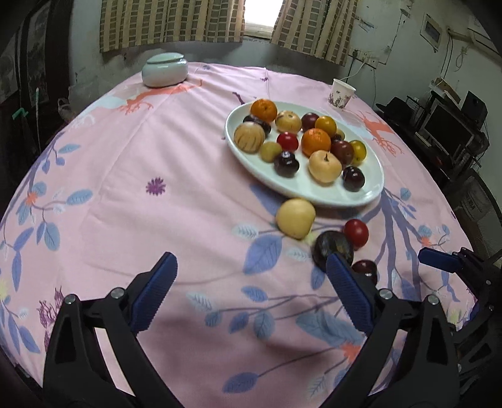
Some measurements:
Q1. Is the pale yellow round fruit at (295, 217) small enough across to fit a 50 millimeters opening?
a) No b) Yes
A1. b)

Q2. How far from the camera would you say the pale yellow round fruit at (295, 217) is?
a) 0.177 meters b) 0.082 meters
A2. a)

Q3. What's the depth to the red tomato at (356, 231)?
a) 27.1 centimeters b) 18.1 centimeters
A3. b)

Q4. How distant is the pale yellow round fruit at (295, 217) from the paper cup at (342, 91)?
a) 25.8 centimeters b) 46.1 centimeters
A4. b)

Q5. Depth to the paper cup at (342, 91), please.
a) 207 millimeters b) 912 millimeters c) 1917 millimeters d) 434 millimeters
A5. d)

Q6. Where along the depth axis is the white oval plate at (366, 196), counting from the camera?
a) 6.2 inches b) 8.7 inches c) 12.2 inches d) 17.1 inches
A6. b)

